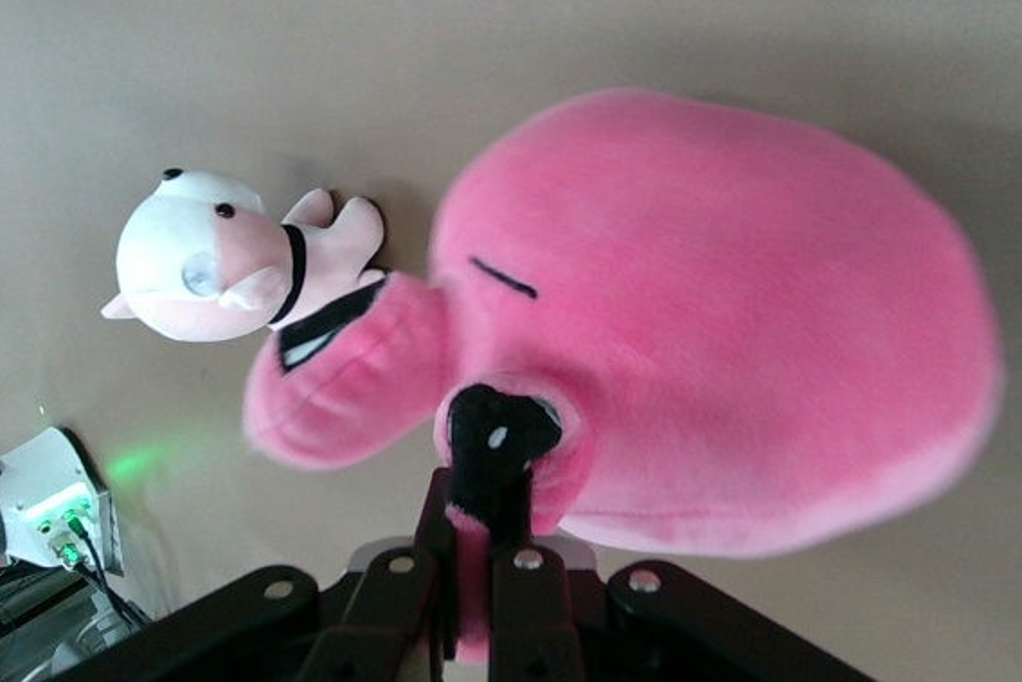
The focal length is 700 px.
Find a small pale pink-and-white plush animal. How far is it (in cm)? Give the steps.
Pixel: (209, 269)
Edge pixels: (235, 337), (256, 195)
Span in pixels = sqrt((256 - 235)^2 + (337 - 195)^2) = 144 px
Physical span: about 9.4 cm
Depth = focal length * physical span / span in pixels = 700 * 9.4 / 144 = 45.7 cm
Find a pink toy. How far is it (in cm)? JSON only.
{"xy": [697, 312], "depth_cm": 19.2}
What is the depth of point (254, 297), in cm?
40.9
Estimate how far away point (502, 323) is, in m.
0.187
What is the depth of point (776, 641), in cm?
9.5
